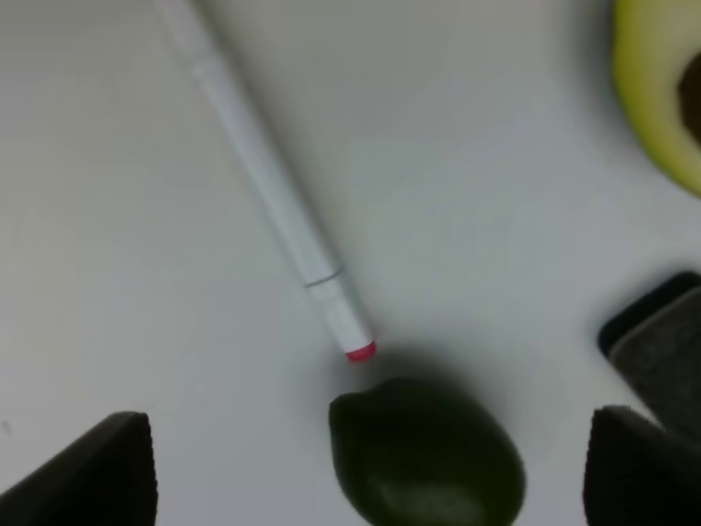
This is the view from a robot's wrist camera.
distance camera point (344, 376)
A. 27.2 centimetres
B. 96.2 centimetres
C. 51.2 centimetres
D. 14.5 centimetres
A.
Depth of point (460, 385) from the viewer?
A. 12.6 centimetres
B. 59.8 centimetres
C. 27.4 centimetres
C.
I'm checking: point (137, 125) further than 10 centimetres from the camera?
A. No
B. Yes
B.
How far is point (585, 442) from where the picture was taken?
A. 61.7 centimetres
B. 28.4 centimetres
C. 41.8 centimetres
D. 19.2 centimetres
B.
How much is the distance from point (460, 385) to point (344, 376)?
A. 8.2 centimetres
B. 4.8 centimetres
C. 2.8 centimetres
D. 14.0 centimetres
B.
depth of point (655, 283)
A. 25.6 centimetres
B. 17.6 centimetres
A.
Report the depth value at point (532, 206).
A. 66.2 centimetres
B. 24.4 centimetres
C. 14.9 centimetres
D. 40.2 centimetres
B.
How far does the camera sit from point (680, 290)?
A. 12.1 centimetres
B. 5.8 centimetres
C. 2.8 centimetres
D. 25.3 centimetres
D.
